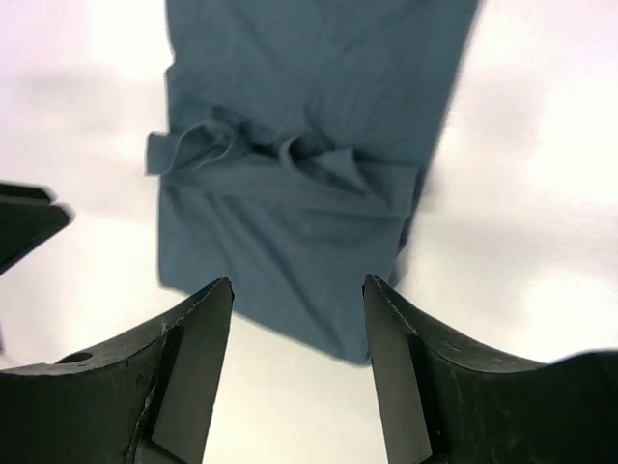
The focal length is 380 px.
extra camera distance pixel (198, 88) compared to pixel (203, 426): 8.0 inches
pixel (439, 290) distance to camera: 10.7 inches
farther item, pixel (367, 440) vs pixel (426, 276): Pixel (367, 440)
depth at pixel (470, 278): 10.2 inches
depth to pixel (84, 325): 20.8 inches
